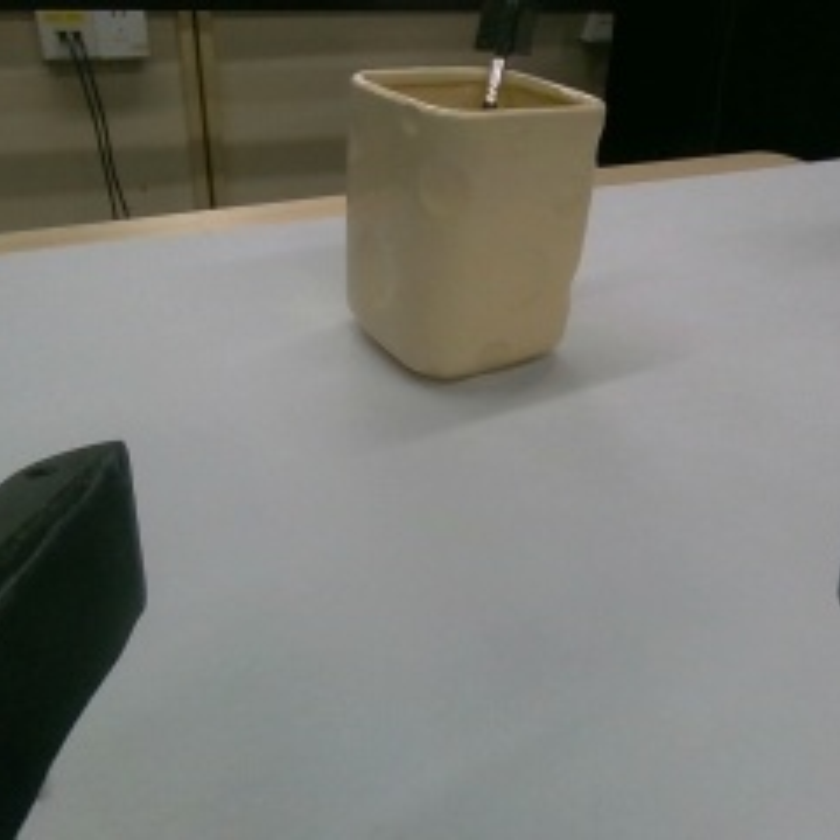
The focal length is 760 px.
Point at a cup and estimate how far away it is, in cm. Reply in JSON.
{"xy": [470, 218], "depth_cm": 27.4}
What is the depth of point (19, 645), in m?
0.07
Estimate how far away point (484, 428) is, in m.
0.29
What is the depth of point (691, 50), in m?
1.44
